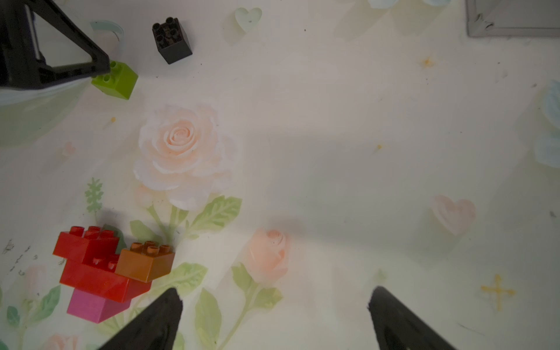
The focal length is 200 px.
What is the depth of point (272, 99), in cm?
21.7
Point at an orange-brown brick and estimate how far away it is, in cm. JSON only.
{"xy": [144, 263], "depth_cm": 16.8}
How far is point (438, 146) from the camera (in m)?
0.19
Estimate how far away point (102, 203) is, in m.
0.21
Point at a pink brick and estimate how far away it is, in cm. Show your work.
Pixel: (92, 308)
Opposite edges: (95, 322), (100, 297)
Span in pixels = √((100 - 95)² + (322 - 297)²) = 25 px
Actual span ≈ 2.1 cm
Distance = focal length × actual span / span in pixels = 200 × 2.1 / 25 = 16.8 cm
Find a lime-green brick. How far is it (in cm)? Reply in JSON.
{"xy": [117, 83], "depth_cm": 21.8}
